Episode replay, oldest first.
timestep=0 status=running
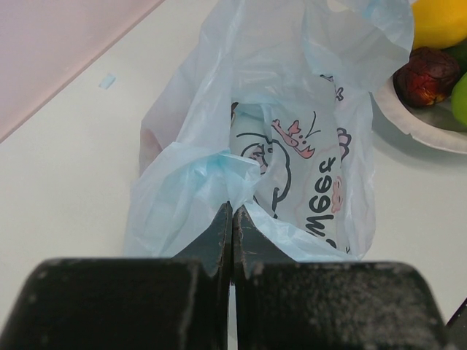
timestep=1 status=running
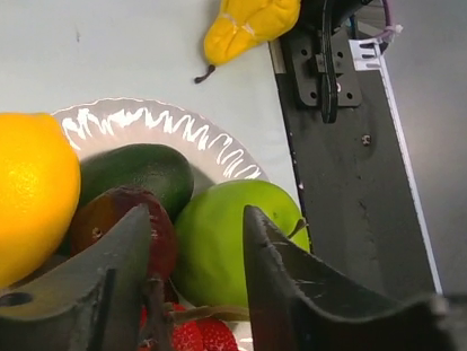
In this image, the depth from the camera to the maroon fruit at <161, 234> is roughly 20.0 cm.
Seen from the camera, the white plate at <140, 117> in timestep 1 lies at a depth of 27.8 cm.
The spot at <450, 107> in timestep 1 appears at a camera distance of 46.9 cm.
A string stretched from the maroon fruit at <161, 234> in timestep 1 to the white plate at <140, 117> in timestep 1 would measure 10.4 cm.
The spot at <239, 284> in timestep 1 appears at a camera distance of 21.6 cm.
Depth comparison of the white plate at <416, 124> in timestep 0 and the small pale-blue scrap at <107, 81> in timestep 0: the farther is the small pale-blue scrap.
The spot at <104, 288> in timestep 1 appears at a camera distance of 8.3 cm.
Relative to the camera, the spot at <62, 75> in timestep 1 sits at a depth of 29.8 cm.
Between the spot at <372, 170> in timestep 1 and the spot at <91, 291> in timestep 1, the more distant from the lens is the spot at <372, 170> in timestep 1.
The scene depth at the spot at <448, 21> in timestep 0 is 33.5 cm.
